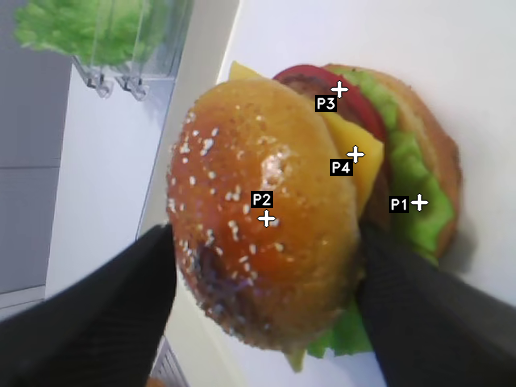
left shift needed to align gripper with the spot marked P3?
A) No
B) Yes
A)
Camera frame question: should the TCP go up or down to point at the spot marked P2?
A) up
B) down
A)
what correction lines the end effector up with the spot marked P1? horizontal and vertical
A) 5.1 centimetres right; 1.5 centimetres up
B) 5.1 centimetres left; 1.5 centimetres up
A)
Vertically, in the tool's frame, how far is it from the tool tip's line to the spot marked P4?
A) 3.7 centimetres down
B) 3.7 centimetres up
B)
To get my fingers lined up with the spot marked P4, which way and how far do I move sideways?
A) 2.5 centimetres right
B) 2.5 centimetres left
A)
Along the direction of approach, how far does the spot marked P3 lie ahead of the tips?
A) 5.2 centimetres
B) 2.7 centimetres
B)
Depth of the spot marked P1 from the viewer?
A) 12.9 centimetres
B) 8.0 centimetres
A)
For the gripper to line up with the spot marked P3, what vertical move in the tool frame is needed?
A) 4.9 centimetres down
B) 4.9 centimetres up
B)
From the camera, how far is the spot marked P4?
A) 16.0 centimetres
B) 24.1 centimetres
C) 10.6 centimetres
C)
